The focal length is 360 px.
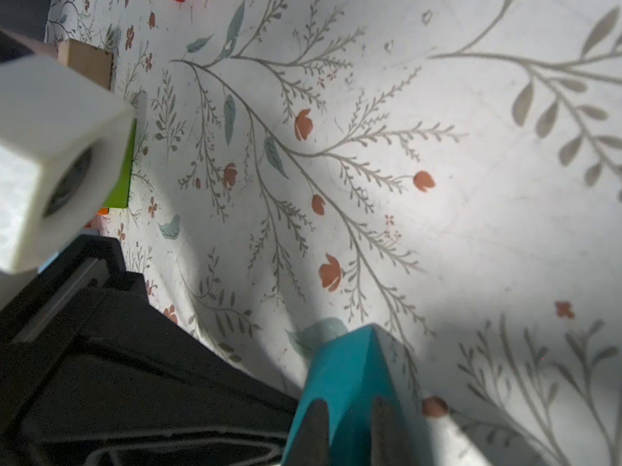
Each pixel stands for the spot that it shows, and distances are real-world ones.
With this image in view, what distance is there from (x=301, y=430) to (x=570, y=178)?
8.2 centimetres

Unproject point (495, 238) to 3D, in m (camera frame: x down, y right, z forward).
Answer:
(0.001, 0.049, 0.089)

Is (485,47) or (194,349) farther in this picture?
(194,349)

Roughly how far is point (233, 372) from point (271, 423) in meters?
0.020

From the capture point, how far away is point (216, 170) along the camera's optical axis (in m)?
0.189

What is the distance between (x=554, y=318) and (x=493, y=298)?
1.4cm

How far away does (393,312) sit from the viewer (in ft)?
0.368

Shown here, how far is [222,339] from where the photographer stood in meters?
0.182

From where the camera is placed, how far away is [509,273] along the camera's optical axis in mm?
87

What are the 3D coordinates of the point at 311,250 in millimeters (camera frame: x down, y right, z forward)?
(6, 1, 139)

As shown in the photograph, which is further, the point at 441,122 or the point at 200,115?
the point at 200,115

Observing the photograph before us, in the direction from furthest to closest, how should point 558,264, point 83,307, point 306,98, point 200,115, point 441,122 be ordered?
point 200,115 → point 306,98 → point 83,307 → point 441,122 → point 558,264

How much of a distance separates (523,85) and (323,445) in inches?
3.65

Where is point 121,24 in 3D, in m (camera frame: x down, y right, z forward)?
(-0.151, -0.144, 0.291)

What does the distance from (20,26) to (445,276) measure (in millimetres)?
627

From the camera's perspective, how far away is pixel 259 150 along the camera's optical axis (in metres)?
0.163

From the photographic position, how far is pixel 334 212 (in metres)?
0.130

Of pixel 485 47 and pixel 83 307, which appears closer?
pixel 485 47

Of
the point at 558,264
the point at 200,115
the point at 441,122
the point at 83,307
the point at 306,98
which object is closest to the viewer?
the point at 558,264

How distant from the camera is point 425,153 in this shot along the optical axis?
104 mm

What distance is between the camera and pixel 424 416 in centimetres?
10.4

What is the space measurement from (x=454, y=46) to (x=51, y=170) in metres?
0.099

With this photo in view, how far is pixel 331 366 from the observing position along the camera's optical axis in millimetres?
121
